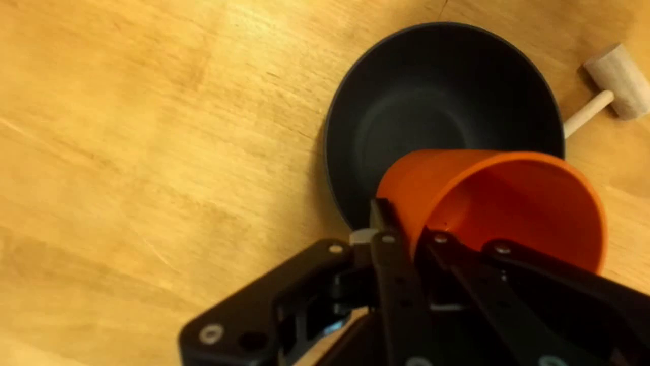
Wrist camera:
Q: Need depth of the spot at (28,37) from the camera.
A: 286 mm.
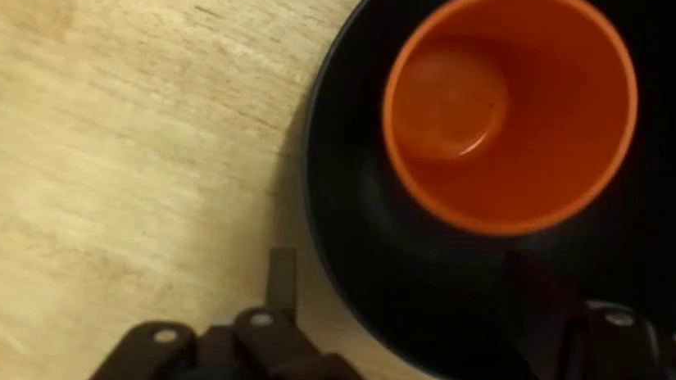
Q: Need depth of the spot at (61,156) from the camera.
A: 256 mm.
